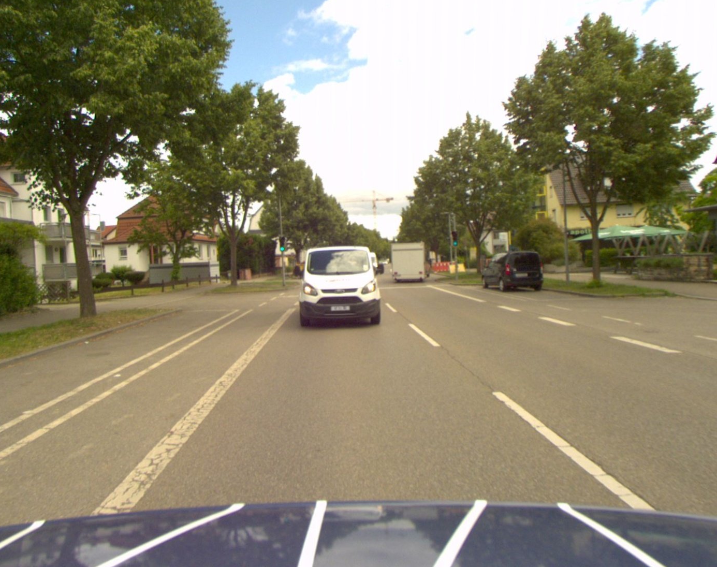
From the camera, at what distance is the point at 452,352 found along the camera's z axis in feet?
28.3

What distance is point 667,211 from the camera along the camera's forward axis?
40377mm

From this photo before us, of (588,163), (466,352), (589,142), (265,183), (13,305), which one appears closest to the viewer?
(466,352)

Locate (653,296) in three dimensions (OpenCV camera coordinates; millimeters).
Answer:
(10074, 409, 17262)

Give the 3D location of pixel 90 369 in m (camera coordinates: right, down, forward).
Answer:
(-4.61, 1.46, 7.76)

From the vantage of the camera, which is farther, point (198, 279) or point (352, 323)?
point (198, 279)

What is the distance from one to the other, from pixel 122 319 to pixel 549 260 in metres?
30.0

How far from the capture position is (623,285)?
21.7 meters

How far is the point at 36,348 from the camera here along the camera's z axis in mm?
9059

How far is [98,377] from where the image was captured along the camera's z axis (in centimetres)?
718

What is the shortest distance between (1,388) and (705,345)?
1167 centimetres

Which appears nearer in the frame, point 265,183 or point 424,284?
point 265,183

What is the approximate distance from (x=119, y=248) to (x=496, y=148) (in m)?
35.5

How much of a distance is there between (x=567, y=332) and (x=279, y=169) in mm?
19957

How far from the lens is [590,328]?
1110cm

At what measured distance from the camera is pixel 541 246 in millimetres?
35039

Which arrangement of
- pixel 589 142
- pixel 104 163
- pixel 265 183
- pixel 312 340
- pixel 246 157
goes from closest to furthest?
pixel 312 340 < pixel 104 163 < pixel 589 142 < pixel 246 157 < pixel 265 183

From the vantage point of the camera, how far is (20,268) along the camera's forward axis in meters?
13.4

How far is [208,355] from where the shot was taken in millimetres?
8760

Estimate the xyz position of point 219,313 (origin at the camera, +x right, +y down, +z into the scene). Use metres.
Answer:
(-4.94, 1.01, 16.16)

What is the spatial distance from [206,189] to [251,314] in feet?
39.9

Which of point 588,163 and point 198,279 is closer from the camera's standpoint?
point 588,163

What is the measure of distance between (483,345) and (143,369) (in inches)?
245
